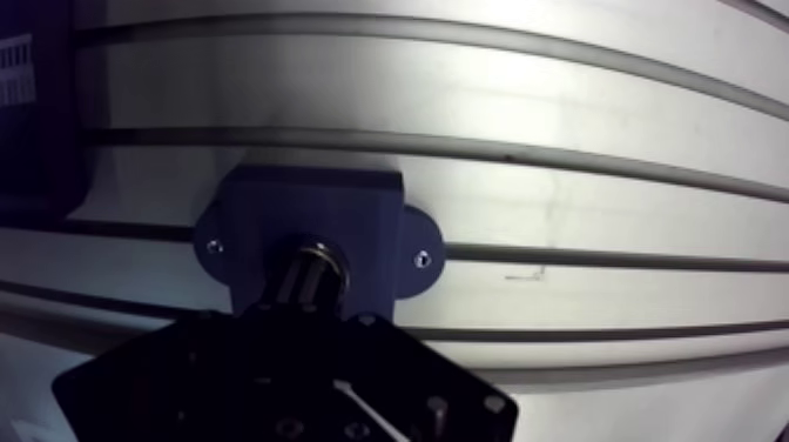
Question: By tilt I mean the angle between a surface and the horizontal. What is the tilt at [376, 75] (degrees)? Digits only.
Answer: 0

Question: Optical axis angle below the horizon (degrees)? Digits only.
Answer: 66

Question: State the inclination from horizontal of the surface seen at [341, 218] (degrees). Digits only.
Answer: 3

